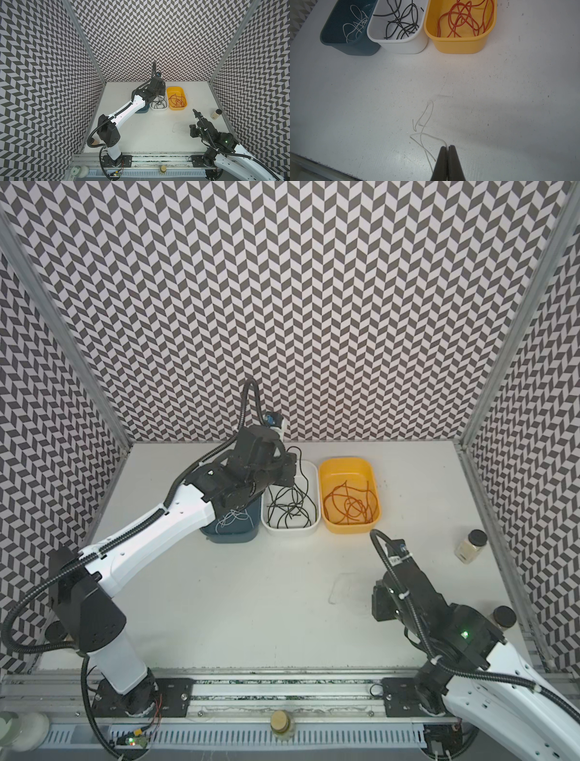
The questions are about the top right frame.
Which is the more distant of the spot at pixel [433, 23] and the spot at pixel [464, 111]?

The spot at pixel [433, 23]

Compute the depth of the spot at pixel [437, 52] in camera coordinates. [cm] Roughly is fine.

31 cm

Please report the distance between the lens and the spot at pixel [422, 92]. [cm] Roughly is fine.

28 cm

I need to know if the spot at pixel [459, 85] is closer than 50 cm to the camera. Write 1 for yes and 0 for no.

1

